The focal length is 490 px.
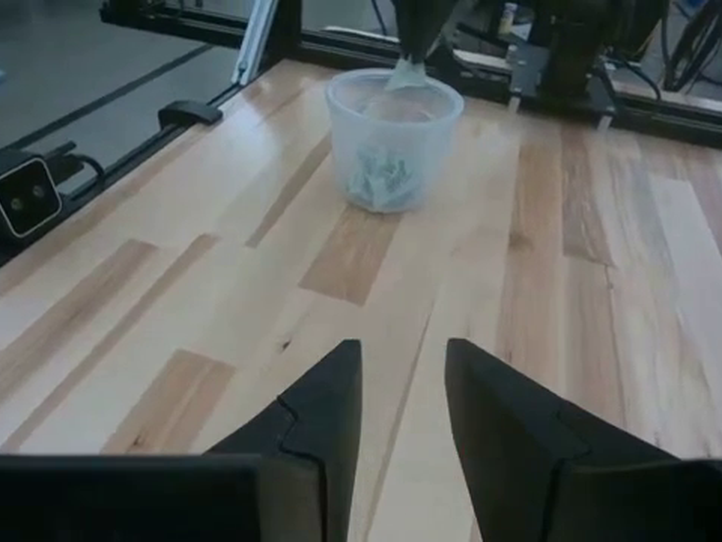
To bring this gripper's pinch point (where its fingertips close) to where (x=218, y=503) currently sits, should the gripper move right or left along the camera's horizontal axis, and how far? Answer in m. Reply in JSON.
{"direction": "left", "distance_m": 0.021}

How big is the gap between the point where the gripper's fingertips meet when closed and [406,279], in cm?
23.9

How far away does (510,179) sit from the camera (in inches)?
18.43

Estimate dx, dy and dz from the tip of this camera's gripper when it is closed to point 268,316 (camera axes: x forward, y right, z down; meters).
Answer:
(0.197, -0.068, 0.010)

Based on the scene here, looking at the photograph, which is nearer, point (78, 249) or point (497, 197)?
point (78, 249)

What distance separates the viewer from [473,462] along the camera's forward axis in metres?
0.088

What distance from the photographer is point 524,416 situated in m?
0.070

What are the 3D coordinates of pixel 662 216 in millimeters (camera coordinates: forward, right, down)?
(445, 276, -50)

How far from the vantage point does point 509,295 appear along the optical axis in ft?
1.126

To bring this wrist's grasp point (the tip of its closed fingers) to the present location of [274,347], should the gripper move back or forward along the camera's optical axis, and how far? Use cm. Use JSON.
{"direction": "forward", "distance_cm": 18.0}

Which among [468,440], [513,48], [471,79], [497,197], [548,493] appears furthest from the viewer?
[513,48]

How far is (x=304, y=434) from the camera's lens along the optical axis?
0.064 m

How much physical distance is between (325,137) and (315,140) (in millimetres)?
14

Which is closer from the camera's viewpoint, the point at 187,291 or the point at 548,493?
the point at 548,493

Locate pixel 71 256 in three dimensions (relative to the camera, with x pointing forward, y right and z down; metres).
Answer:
(0.330, -0.198, -0.010)

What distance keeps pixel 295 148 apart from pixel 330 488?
44.0cm

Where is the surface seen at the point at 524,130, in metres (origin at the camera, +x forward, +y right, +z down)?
(0.558, 0.186, -0.160)

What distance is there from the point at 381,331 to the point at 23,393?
0.649 ft

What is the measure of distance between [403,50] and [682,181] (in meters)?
0.348

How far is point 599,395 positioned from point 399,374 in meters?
0.119

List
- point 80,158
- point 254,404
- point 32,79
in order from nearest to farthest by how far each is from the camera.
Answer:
point 254,404 → point 80,158 → point 32,79

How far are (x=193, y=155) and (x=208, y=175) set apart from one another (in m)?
0.039

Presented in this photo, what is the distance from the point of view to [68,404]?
0.813 feet

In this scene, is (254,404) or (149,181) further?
(149,181)

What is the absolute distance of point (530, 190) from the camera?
0.457m

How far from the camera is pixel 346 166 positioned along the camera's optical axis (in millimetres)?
383

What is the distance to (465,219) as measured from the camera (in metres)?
0.410
